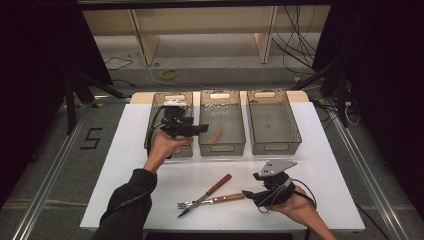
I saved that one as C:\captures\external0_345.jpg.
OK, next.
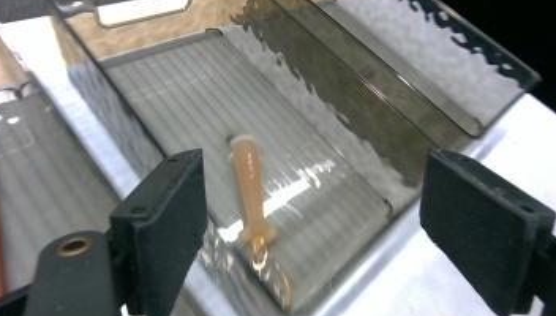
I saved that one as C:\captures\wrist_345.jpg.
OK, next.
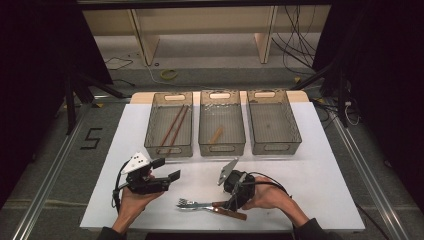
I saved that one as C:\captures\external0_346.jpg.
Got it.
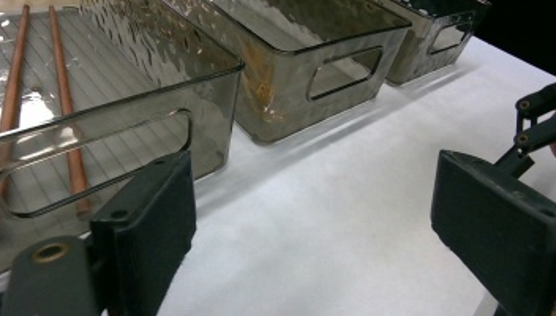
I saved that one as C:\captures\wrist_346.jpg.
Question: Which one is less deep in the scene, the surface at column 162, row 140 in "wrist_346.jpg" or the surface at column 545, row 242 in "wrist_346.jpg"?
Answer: surface at column 545, row 242 in "wrist_346.jpg"

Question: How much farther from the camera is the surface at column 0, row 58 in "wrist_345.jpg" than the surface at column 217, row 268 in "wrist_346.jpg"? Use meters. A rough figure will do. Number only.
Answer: 0.07

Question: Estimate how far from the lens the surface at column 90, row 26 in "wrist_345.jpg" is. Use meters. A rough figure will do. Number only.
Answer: 0.27

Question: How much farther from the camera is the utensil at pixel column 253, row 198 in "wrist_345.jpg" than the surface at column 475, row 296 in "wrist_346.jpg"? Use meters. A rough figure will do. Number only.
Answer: 0.05

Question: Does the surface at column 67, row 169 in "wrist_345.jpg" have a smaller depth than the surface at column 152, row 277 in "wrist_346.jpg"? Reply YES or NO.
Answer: NO

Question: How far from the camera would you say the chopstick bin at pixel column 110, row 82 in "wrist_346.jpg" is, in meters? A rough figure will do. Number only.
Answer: 0.27

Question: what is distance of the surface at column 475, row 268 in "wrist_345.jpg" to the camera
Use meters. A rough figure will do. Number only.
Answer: 0.08

